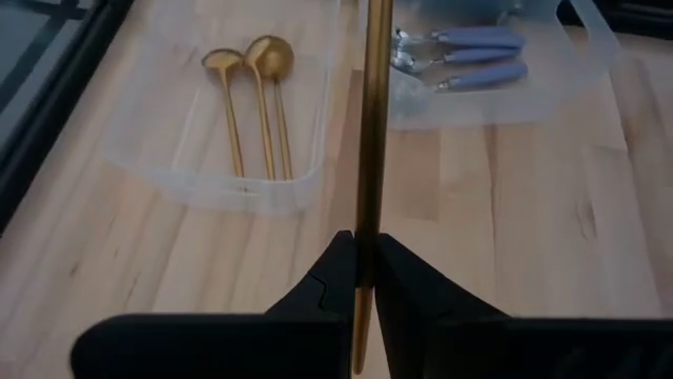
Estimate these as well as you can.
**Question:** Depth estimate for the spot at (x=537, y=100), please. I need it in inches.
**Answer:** About 13.6 inches

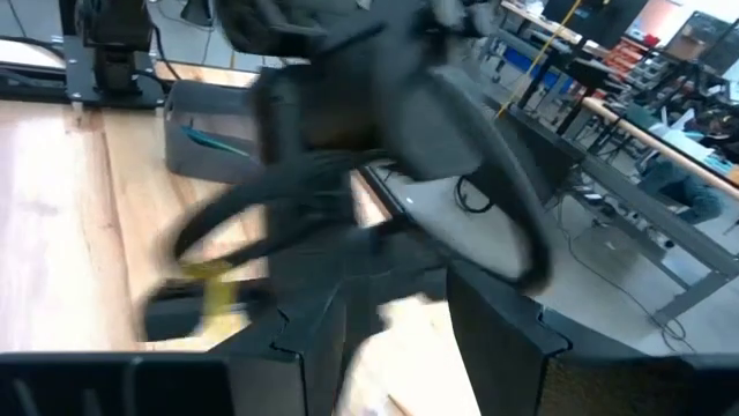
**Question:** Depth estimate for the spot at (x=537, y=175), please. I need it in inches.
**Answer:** About 95.3 inches

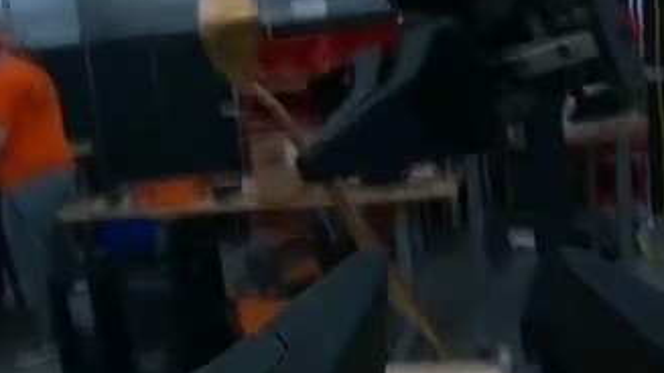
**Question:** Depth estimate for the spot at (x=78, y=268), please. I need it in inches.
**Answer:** About 123.0 inches

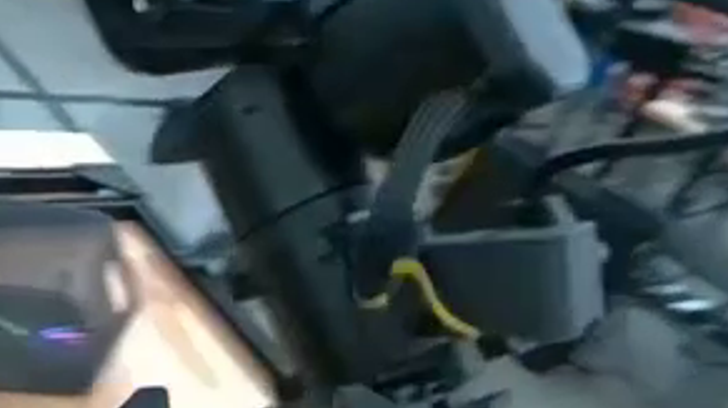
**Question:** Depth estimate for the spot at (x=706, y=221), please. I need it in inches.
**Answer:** About 110.4 inches

